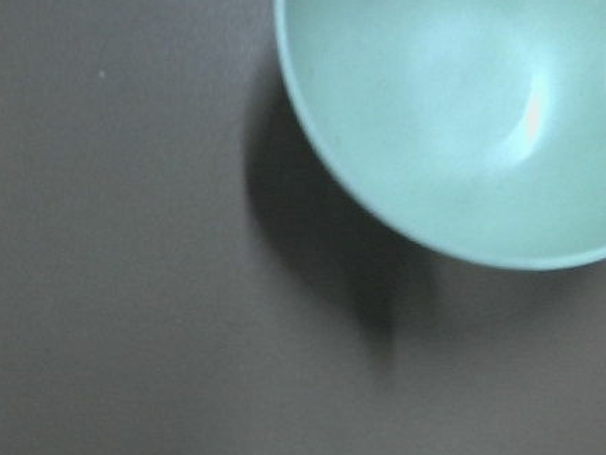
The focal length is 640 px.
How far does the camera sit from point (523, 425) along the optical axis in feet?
0.733

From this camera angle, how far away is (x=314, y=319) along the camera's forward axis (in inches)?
8.54

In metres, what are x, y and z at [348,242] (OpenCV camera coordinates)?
(0.016, 0.005, 0.220)

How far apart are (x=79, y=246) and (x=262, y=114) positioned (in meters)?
0.076

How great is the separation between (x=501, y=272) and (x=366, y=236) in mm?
49

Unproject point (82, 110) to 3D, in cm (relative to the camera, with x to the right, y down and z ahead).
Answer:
(-7.4, -3.9, 21.2)

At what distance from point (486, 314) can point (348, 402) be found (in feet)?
0.186

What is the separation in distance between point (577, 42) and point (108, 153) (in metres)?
0.161

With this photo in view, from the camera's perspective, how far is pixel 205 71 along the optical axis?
218mm

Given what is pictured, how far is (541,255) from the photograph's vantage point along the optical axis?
172 millimetres

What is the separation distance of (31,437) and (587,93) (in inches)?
8.49

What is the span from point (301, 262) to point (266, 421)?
0.054 metres

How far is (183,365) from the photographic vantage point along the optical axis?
0.211 metres

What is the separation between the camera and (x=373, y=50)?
217 mm

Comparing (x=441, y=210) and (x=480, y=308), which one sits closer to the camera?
(x=441, y=210)

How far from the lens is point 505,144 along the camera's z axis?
0.222 metres

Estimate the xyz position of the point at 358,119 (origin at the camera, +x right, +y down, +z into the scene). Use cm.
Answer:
(1.8, -3.5, 21.0)

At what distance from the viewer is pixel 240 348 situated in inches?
8.41

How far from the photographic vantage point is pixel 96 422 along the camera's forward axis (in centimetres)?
20.7
